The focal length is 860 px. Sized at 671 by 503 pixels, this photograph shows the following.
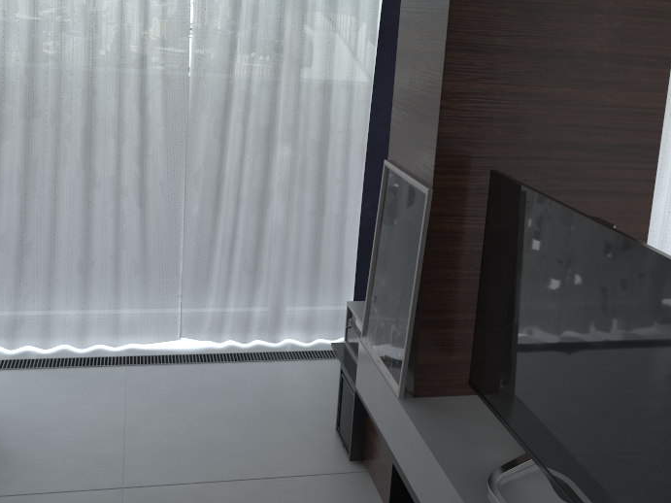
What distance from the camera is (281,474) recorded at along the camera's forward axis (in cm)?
335

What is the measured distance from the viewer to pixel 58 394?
385 centimetres

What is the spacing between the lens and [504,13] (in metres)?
2.56

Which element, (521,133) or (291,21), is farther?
(291,21)

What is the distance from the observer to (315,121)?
4255mm

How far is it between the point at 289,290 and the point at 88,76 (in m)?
1.47

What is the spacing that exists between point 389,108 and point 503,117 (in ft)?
5.54

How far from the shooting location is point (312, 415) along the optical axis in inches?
150

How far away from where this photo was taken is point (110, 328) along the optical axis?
4.32m

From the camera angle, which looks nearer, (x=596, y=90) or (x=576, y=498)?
(x=576, y=498)

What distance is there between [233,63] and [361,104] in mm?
694

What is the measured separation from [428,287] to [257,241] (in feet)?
5.63

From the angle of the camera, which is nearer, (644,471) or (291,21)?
(644,471)

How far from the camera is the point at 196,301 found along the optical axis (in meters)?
4.38

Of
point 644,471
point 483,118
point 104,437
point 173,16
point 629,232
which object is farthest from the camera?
point 173,16

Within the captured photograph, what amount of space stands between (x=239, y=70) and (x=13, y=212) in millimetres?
1254

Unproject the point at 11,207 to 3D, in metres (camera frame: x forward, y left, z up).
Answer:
(4.08, 1.52, 0.21)

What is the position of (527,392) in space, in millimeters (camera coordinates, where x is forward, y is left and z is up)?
(2386, -526, -383)

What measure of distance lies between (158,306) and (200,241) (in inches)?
15.1

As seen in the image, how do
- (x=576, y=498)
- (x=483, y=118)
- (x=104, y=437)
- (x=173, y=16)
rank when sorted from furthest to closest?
(x=173, y=16)
(x=104, y=437)
(x=483, y=118)
(x=576, y=498)

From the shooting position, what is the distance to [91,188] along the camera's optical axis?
4.07 metres

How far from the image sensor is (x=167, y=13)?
394cm

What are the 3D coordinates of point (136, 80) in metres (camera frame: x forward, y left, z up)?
(4.00, 0.94, 0.81)
